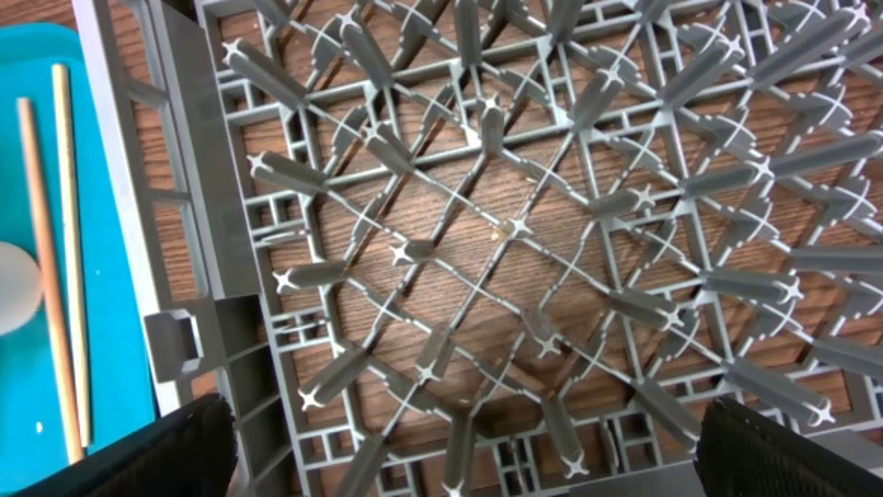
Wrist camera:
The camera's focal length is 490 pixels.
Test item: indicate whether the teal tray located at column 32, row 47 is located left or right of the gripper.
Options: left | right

left

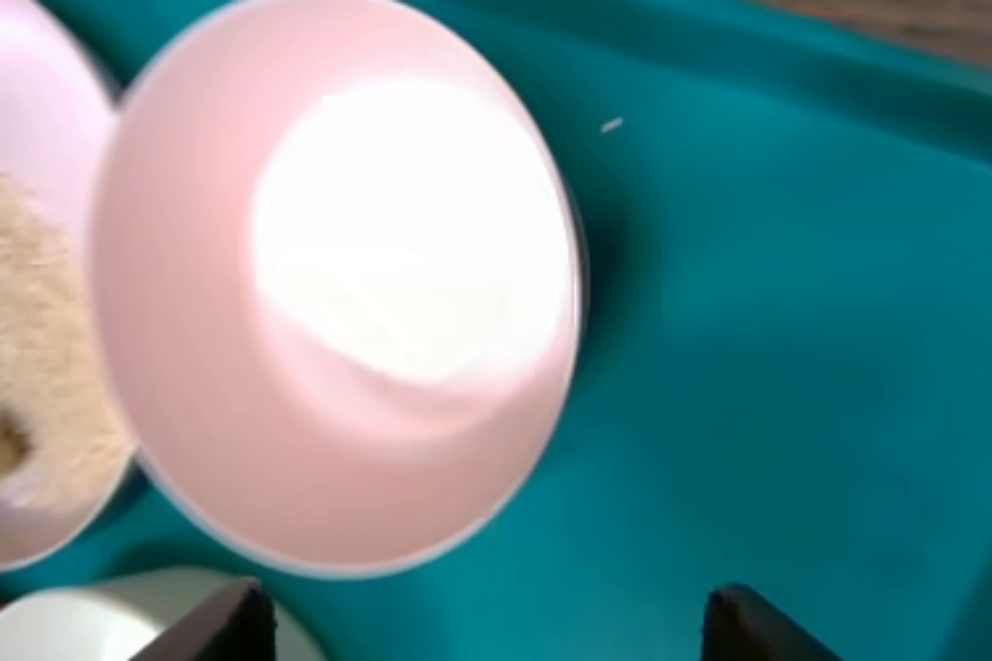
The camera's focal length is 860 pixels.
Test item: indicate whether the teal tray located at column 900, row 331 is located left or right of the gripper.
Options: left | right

right

